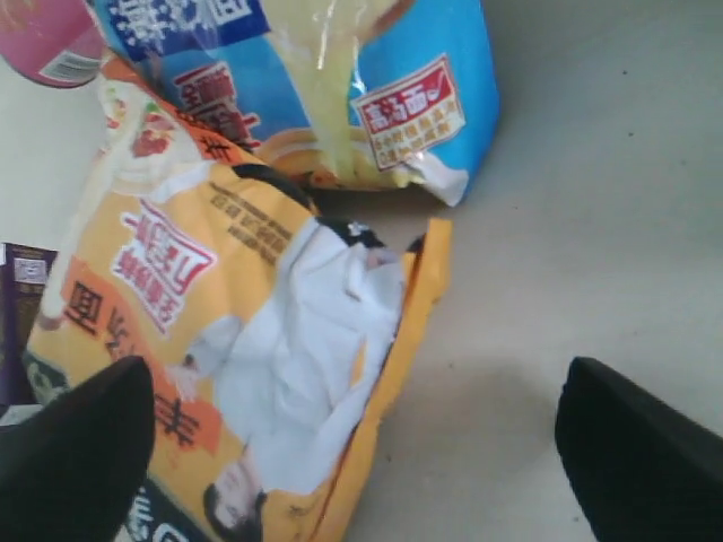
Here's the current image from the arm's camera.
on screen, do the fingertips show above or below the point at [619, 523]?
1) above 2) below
1)
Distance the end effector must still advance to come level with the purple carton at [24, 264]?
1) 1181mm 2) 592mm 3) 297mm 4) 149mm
4)
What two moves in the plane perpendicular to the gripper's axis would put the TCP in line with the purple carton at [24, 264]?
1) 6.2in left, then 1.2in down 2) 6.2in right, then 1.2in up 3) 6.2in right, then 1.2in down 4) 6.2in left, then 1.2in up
1)
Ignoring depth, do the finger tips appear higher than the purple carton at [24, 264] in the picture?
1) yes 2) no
2)
